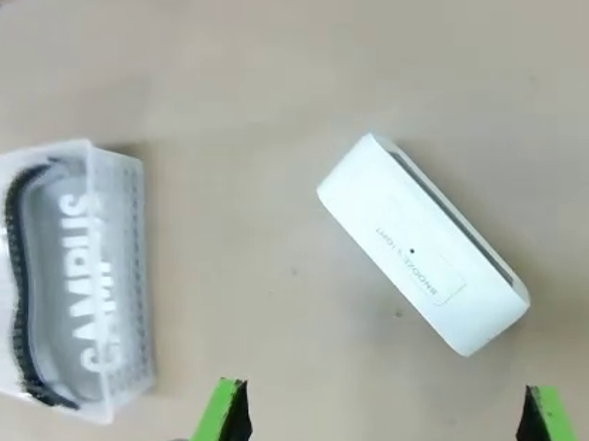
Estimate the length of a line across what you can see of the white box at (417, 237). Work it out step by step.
Physical size ≈ 13.3 cm
Edge pixels: (344, 155), (502, 332)
Size in pixels = √((502 − 344)² + (332 − 155)²) = 237 px
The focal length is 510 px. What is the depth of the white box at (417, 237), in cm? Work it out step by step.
Distance = focal length × physical size / size in pixels = 510 × 13.3 / 237 = 28.6 cm
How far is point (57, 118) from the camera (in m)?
0.430
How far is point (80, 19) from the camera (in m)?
0.419
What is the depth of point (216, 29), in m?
0.379
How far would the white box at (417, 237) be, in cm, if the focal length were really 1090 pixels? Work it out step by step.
Distance = focal length × physical size / size in pixels = 1090 × 13.3 / 237 = 61.2 cm
